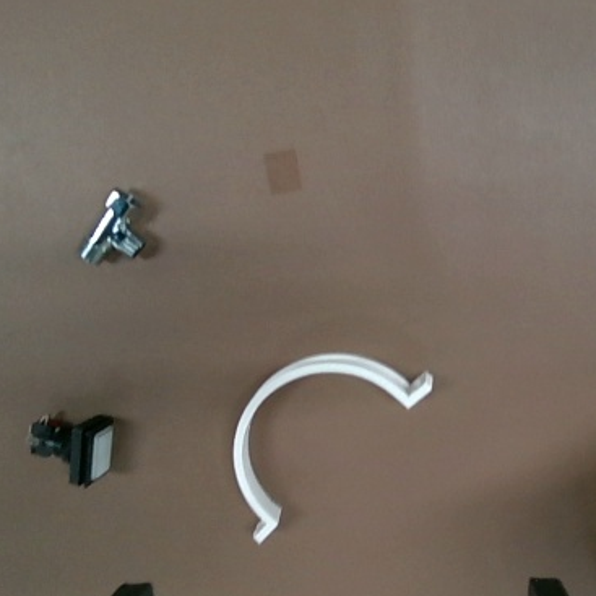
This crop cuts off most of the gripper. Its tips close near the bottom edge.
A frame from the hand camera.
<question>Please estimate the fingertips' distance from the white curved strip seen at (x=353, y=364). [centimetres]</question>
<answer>33.0 centimetres.</answer>
